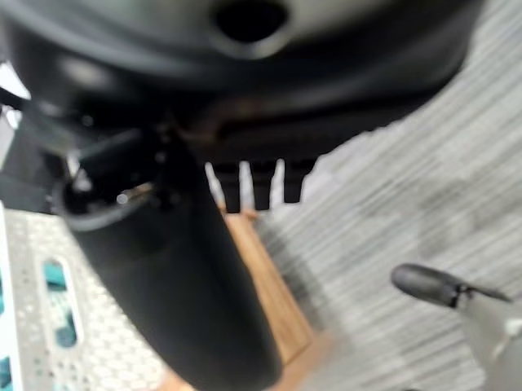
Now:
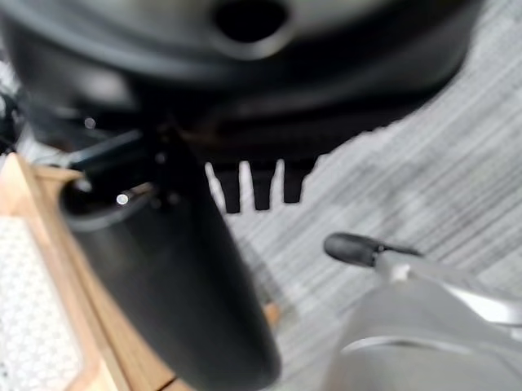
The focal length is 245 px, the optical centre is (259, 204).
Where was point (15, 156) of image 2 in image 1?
hidden
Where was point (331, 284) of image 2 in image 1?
[395, 318]
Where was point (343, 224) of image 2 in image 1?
[414, 254]
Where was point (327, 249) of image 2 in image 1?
[396, 281]
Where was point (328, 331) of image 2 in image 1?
[387, 368]
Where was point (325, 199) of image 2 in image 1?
[394, 225]
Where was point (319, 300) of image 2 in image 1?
[379, 332]
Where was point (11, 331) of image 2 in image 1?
[112, 339]
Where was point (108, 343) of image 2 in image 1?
hidden
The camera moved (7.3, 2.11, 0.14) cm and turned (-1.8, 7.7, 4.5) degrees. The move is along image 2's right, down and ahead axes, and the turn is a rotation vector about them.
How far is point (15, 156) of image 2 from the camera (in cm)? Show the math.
Same point in image 1: hidden, so can't triangulate
Estimated depth ≈ 37.1 cm
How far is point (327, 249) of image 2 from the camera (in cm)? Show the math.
Same point in image 1: (396, 281)
Lens distortion: small
Corrected for the turn = (396, 281) rotated by (1.8, -7.7, -4.5) degrees = (359, 259)
Shift in x = 359 - 327 = 32 px
Pixels from centre = 359 - 259 = 100 px
Depth = (focal length × move right - pixels from centre × move ahead) / shift = (245 × 7.3 - 100 × 0.14) / 32 = (1788.5 - 14) / 32 = 1774.5 / 32 = 55.5 cm
